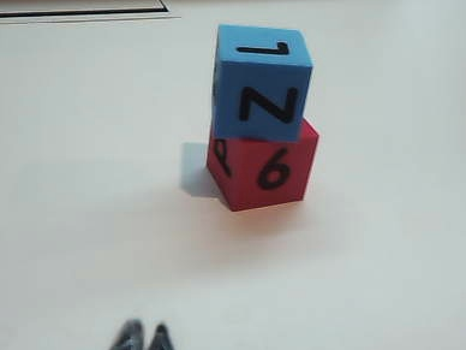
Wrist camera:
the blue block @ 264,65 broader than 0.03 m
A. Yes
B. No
A

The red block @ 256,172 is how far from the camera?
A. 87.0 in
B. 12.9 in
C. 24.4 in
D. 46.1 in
B

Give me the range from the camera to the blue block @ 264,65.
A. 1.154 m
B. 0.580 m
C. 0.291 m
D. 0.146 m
C

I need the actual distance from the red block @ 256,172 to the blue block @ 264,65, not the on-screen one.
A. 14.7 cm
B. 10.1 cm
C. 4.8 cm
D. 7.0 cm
D

